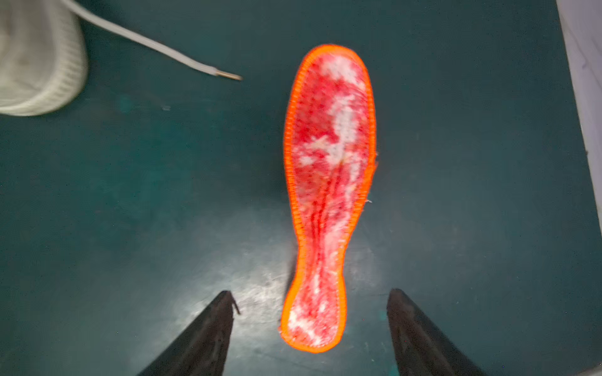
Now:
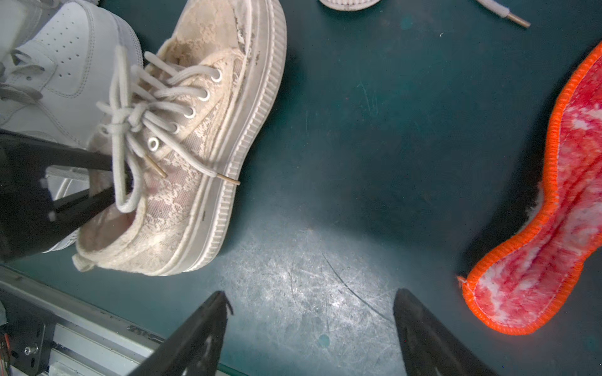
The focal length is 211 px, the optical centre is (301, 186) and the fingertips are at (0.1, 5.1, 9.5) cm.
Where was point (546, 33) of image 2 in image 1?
[256, 81]
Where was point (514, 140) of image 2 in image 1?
[272, 188]
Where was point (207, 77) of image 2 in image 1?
out of view
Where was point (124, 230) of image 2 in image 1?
out of view
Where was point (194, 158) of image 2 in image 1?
out of view
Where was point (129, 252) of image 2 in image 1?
out of view
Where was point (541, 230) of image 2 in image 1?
[311, 263]
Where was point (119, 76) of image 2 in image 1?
out of view
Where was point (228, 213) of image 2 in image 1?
out of view
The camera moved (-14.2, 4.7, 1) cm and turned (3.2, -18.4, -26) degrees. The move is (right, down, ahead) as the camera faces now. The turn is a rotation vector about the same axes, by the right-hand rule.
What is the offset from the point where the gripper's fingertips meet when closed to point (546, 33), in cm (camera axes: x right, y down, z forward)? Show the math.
Same point in image 1: (256, 81)
Lens distortion: small
Without the rotation = (256, 81) rotated by (-3.2, 18.4, 26) degrees = (370, 99)
Shift in x = 370 - 546 = -176 px
Pixels from centre = 370 - 301 = 69 px
Depth = (focal length × move right - pixels from centre × move ahead) / shift = (211 × (-14.2) - 69 × 1) / (-176) = (-2996.2 - 69) / (-176) = -3065.2 / (-176) = 17.4 cm
Right of the camera ≈ 20.3 cm
Down from the camera ≈ -11.8 cm
From the fingertips = (right, down, depth) - fingertips = (20.3, -11.8, 17.4) - (0.1, 5.1, 9.5) = (20.2, -16.9, 7.9) cm
Between the fingers? no
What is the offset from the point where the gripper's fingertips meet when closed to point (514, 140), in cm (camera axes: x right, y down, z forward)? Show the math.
Same point in image 1: (272, 188)
Lens distortion: small
Without the rotation = (272, 188) rotated by (-3.2, 18.4, 26) degrees = (337, 202)
Shift in x = 337 - 514 = -177 px
Pixels from centre = 337 - 301 = 36 px
Depth = (focal length × move right - pixels from centre × move ahead) / shift = (211 × (-14.2) - 36 × 1) / (-177) = (-2996.2 - 36) / (-177) = -3032.2 / (-177) = 17.1 cm
Right of the camera ≈ 17.3 cm
Down from the camera ≈ -3.5 cm
From the fingertips = (right, down, depth) - fingertips = (17.3, -3.5, 17.1) - (0.1, 5.1, 9.5) = (17.2, -8.6, 7.6) cm
Between the fingers? no
